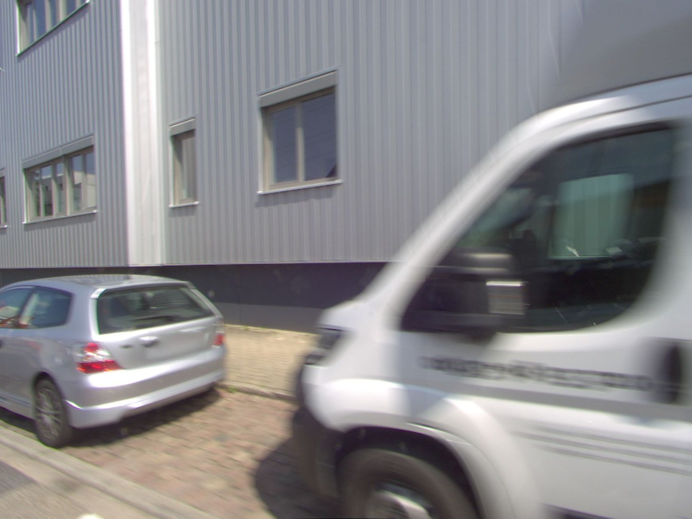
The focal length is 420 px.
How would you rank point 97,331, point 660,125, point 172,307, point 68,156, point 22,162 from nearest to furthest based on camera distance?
point 660,125 → point 97,331 → point 172,307 → point 68,156 → point 22,162

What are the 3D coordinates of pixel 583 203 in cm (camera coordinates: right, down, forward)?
(87, -20, 158)

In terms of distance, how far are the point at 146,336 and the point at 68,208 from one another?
9.73 meters

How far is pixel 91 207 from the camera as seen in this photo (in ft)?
35.3

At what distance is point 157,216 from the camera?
10.0m

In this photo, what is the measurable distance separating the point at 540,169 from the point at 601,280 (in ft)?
1.50

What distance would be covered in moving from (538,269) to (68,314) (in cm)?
468

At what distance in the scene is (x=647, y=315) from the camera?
2.55 m

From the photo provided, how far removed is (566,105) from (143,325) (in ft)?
11.7

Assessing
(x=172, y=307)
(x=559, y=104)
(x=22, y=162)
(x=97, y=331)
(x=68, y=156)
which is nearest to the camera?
(x=559, y=104)

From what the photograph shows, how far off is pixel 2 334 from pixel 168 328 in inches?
70.7

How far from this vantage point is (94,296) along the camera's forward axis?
12.4ft

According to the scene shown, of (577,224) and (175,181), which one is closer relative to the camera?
(577,224)

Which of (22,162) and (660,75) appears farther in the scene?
(22,162)

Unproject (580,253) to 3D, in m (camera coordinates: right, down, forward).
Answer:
(0.86, -0.02, 1.57)

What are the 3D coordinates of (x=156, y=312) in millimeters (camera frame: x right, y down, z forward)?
(-1973, 537, 4394)

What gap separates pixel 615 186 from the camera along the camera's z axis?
1.47m

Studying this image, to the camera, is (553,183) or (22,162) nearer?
(553,183)

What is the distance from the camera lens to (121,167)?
9.68m

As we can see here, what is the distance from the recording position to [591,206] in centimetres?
148

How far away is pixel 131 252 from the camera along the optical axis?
953 cm

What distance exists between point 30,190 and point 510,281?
15.4 metres

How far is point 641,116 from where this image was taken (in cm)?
147
